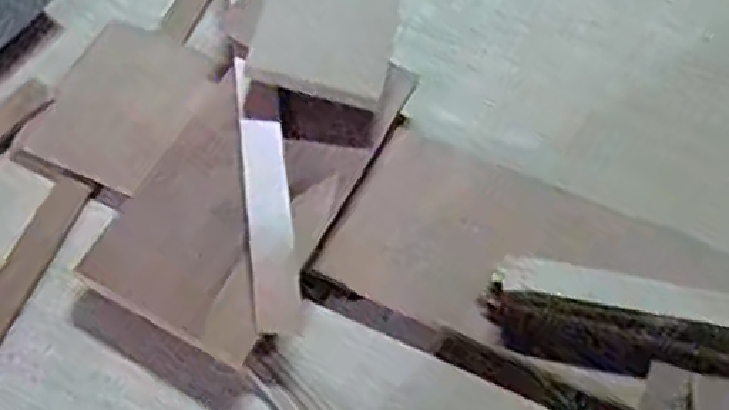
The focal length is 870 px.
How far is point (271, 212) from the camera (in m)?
0.756
